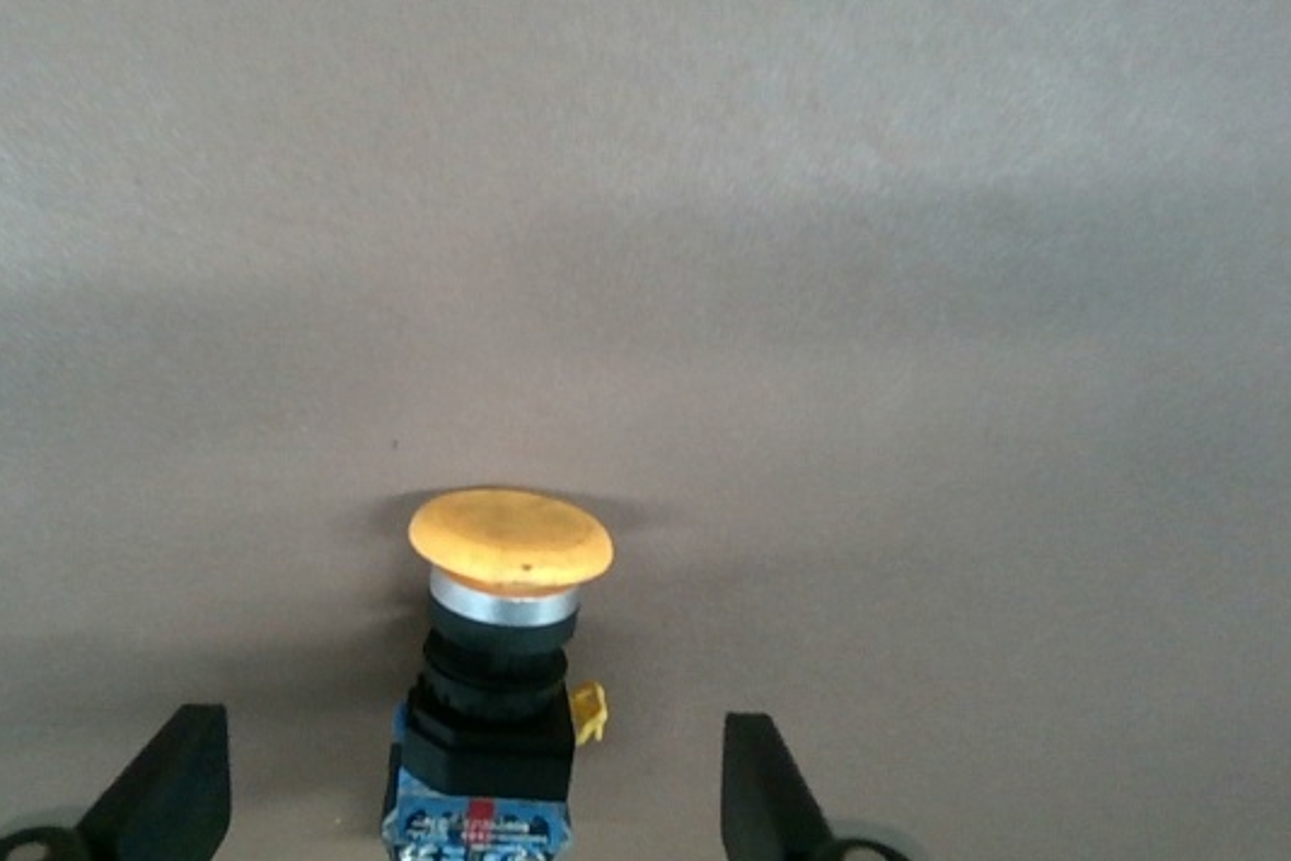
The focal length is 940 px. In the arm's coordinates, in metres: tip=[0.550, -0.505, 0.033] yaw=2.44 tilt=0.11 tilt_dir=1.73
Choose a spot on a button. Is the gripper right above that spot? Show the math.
Button: at (487, 729)
Where the gripper would land: (474, 750)
Gap right in the image ≈ 0.002 m
Gap up in the image ≈ 0.003 m
Image right, in the arm's axes = (cos(yaw), sin(yaw)) = (cos(2.44), sin(2.44)) = (-0.764, 0.645)
Image up, in the arm's axes = (-sin(yaw), cos(yaw)) = (-0.645, -0.764)
Move = gap right × image right + gap up × image up = 0.002 × (-0.764, 0.645) + 0.003 × (-0.645, -0.764) = (-0.003, -0.001) m
Target = tip + move = (0.550, -0.505) + (-0.003, -0.001) = (0.547, -0.506) m
Distance to move = √((-0.003)² + (-0.001)²) = 0.003 m
Lined up (within 0.02 m)? 0.003 < 0.02, so yes
